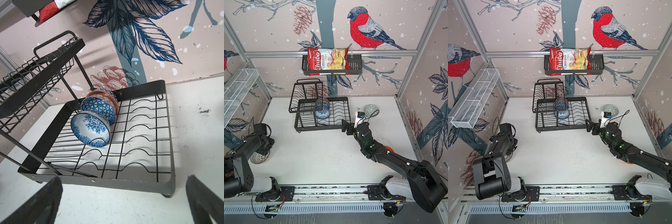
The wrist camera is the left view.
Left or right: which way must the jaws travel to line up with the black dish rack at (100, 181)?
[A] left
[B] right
A
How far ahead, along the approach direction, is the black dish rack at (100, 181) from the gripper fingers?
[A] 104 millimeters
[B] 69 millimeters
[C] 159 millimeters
A
